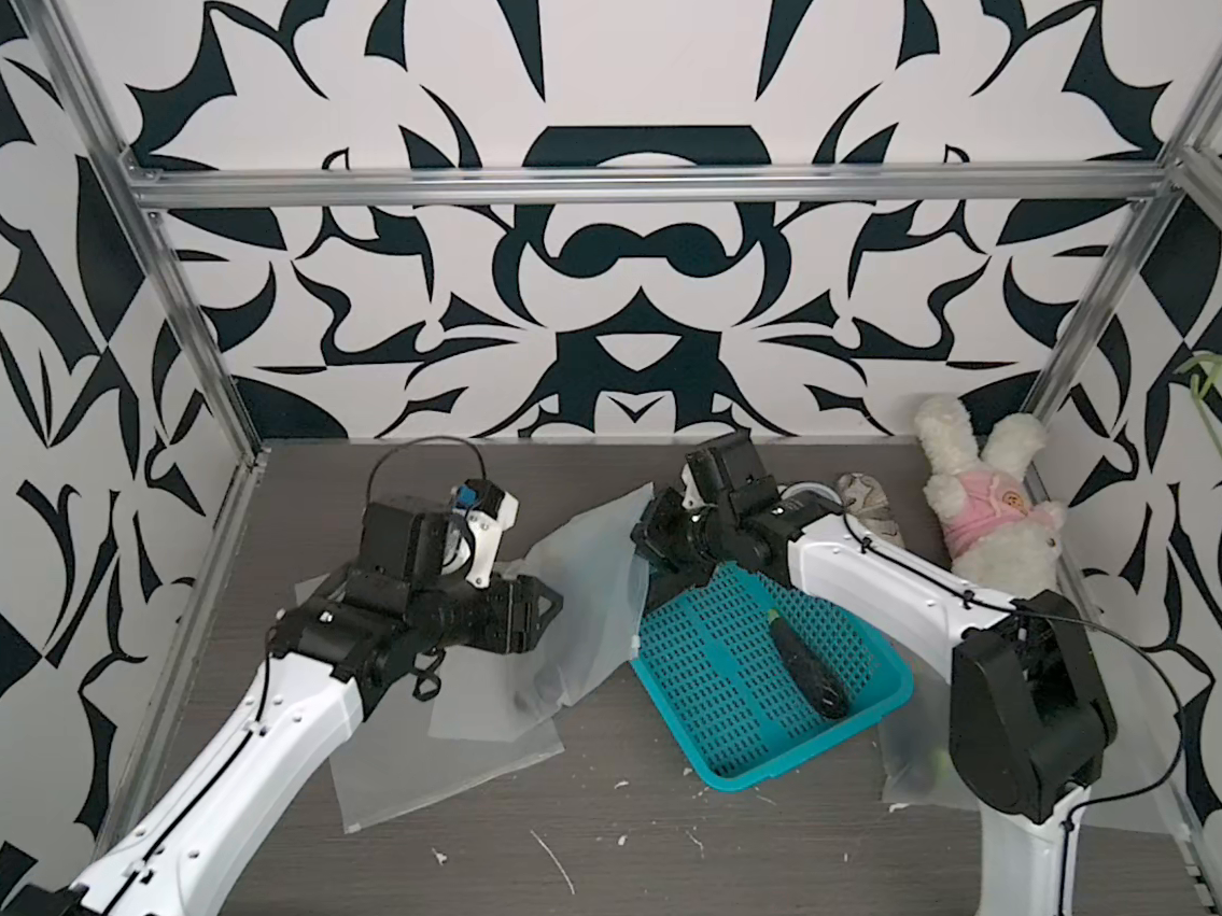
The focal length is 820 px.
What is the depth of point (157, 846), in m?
0.433
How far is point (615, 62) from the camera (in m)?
0.855
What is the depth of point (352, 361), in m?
1.132
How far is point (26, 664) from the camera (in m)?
0.800
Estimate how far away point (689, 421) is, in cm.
124.3
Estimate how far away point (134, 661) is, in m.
0.977
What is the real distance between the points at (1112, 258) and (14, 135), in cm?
122.4
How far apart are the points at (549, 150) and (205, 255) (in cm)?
45.7
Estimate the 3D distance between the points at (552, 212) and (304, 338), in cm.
39.3
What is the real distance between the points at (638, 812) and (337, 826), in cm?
32.2
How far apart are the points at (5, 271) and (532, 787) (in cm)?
72.9
